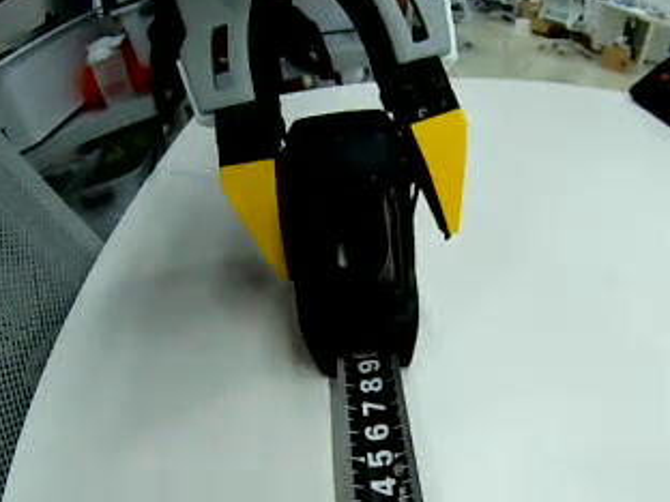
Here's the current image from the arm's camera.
If you measured straight from the tape measure at pixel (x=348, y=237) to the spot at pixel (x=308, y=408) with a ruler, what would you get?
1: 12.3cm 2: 6.7cm
2: 6.7cm
If you measured straight from the spot at pixel (x=237, y=71) to the flat black blade at pixel (x=379, y=485) with a ruler, what would you get?
1: 15.3cm 2: 29.3cm
1: 15.3cm
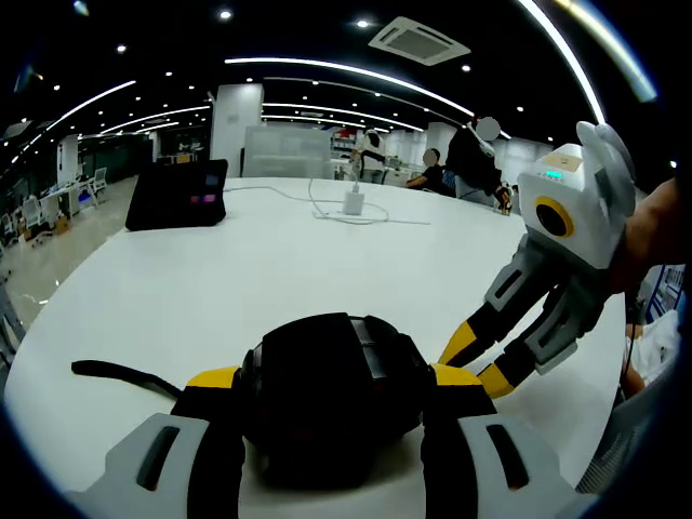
If you measured straight from the case at pixel (x=330, y=394) to the spot at pixel (x=204, y=317) with a ruler, what would you get?
1: 10.3cm 2: 3.6cm 3: 17.5cm 4: 6.1cm
3: 17.5cm
If you measured straight from the spot at pixel (x=347, y=294) to the spot at pixel (x=231, y=111) with a ruler, what would you get?
1: 532.6cm 2: 286.9cm
1: 532.6cm
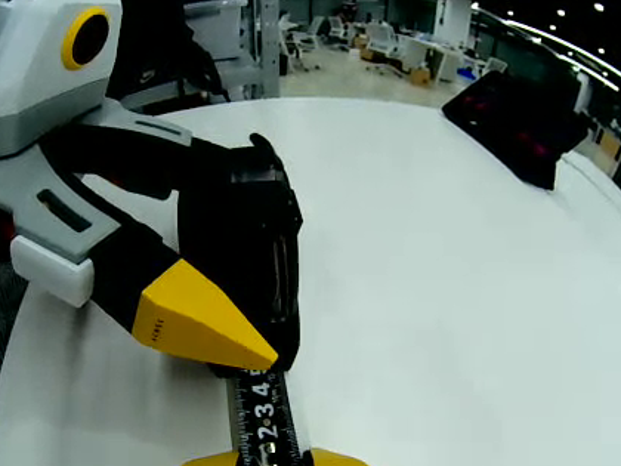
If you measured straight from the blade at pixel (x=266, y=417) to the case at pixel (x=241, y=244) with a ruler, what would you get?
1: 10.6cm 2: 7.4cm
2: 7.4cm
If you measured straight from the spot at pixel (x=456, y=233) to the spot at pixel (x=67, y=235) with a ruler, what would you get?
1: 11.9cm 2: 24.9cm 3: 8.2cm 4: 17.2cm
2: 24.9cm
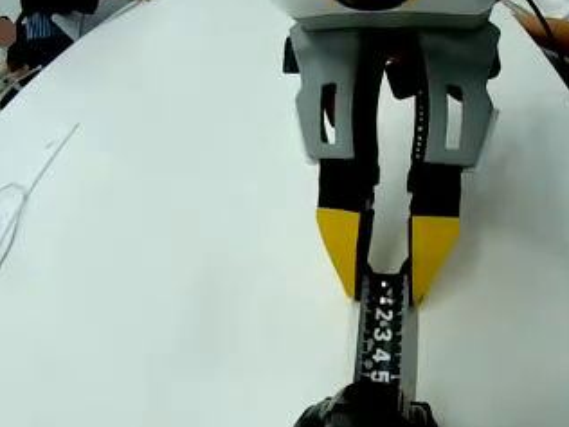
If you measured straight from the spot at pixel (x=562, y=114) to the blade at pixel (x=384, y=330) with a ruler, what would you get?
1: 25.4cm 2: 111.9cm 3: 68.3cm 4: 41.7cm
1: 25.4cm
If you measured straight from the spot at pixel (x=400, y=184) to the spot at pixel (x=298, y=373) with a ruler, what would you get?
1: 13.6cm 2: 6.2cm 3: 1.3cm 4: 2.8cm
1: 13.6cm
